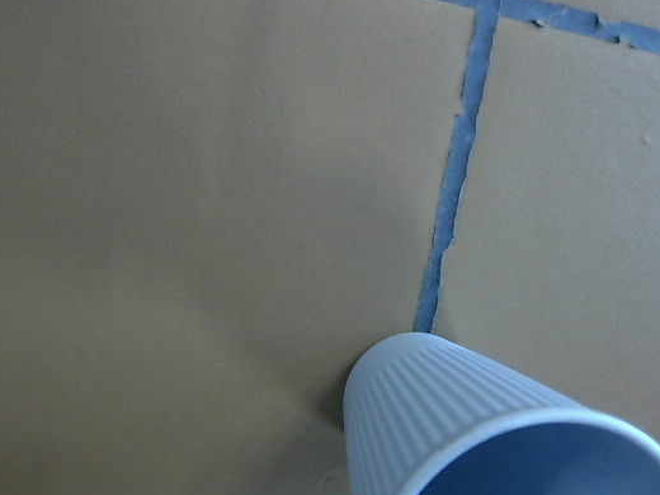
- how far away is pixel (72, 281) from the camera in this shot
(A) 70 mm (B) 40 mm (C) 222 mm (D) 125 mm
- C
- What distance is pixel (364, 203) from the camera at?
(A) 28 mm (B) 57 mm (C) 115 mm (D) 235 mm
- D
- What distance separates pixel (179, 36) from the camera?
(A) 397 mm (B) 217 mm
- B
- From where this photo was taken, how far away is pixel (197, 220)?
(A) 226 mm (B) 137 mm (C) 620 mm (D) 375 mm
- A
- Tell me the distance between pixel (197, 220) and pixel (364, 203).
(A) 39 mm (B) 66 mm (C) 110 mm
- B
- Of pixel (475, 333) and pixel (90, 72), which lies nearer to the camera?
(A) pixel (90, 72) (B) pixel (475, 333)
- A
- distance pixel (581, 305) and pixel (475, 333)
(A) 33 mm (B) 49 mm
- B
